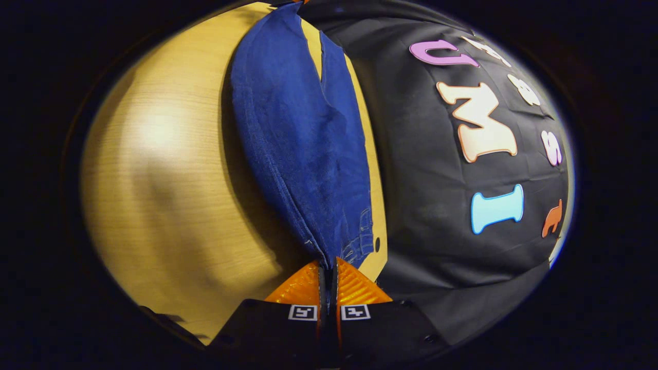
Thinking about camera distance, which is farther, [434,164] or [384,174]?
[384,174]

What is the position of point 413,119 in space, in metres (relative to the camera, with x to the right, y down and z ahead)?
(0.340, -0.322, 0.553)

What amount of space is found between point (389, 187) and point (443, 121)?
0.392 meters

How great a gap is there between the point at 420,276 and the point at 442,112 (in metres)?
0.805

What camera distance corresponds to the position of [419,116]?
535 millimetres

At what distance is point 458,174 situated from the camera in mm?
484

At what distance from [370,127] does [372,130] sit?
0.108 ft

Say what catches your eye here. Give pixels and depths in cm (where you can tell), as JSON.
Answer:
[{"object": "wall cloth", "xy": [452, 231], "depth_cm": 50.3}, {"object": "jeans", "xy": [304, 144]}]

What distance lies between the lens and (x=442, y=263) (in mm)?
517

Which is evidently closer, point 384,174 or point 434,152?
point 434,152

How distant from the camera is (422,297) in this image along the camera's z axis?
0.546 metres

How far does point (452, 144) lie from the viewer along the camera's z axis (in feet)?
1.581

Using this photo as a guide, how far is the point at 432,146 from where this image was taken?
52.9 cm

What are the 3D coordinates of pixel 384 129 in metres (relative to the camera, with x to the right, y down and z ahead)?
(0.233, -0.292, 0.637)

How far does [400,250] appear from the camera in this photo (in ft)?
2.057

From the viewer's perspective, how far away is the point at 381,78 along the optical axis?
1.923ft

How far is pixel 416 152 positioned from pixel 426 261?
20.61 inches

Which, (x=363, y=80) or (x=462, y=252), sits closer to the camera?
(x=462, y=252)
